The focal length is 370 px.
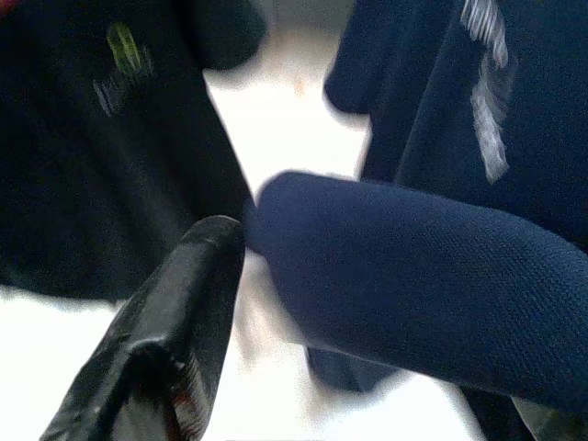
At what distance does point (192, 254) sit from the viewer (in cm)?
7.2

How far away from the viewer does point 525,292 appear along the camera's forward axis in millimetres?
90

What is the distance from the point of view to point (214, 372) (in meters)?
0.072

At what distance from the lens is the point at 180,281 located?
0.066m

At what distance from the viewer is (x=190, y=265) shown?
0.228ft

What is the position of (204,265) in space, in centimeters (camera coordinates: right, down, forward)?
(-1.7, 1.0, 7.1)

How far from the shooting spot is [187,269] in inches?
2.70

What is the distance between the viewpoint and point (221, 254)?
3.07 inches

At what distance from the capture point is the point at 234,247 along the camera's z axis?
0.285ft

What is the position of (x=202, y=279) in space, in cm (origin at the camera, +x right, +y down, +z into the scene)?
(-1.7, 1.2, 6.8)

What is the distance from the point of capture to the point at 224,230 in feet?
0.282

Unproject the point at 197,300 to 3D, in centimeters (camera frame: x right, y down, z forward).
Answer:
(-1.7, 1.5, 6.4)
